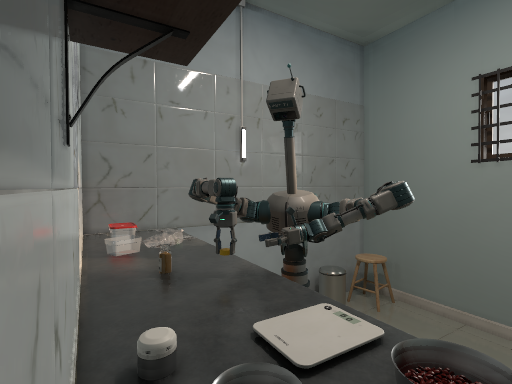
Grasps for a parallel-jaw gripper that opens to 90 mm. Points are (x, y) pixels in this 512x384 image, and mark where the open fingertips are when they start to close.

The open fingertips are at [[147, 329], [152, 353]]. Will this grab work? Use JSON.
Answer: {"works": false, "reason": "finger_hits_object"}

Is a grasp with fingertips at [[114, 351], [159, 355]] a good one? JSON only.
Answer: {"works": false, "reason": "finger_hits_object"}

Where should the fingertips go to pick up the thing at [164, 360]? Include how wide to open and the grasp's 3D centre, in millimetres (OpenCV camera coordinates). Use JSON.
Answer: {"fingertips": [[131, 355], [181, 350]], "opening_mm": 78, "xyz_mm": [-162, 265, 467]}

